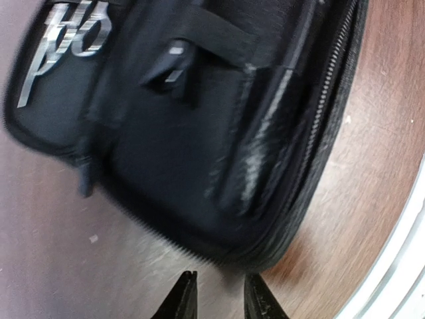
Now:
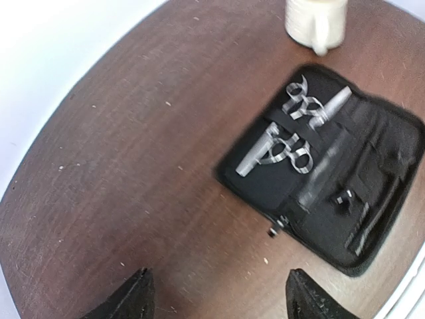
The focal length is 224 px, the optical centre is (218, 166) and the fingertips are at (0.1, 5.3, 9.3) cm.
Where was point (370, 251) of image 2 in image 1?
[283, 197]
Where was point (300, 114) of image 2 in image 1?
out of view
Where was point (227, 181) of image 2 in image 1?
[14, 127]
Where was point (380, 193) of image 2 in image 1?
[282, 28]
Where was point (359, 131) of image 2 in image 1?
out of view
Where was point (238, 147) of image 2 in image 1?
[18, 70]
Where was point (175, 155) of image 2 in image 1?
out of view
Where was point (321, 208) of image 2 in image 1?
[140, 109]
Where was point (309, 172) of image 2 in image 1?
[105, 47]
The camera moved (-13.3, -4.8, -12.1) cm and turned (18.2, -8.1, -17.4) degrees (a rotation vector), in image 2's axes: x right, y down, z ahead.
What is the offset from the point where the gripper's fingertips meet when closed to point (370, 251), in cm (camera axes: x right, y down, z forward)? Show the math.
Match in image 1: (283, 197)
Lens distortion: too large to triangulate
Estimated depth ≈ 18.4 cm
Right of the camera ≈ 15.9 cm
Down from the camera ≈ 8.8 cm
Offset = (right, down, depth) - fingertips = (15.9, 8.8, 18.4) - (0.1, 5.3, 9.3) = (15.8, 3.5, 9.1) cm
If I closed now, would that point be between the fingertips? no
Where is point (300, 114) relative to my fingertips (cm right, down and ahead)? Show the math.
Match in image 1: out of view, so can't triangulate
Estimated depth ≈ 26.5 cm
Right of the camera ≈ 10.4 cm
Down from the camera ≈ -6.5 cm
Offset = (right, down, depth) - fingertips = (10.4, -6.5, 26.5) - (0.1, 5.3, 9.3) = (10.3, -11.8, 17.2) cm
If I closed now, would that point be between the fingertips? no
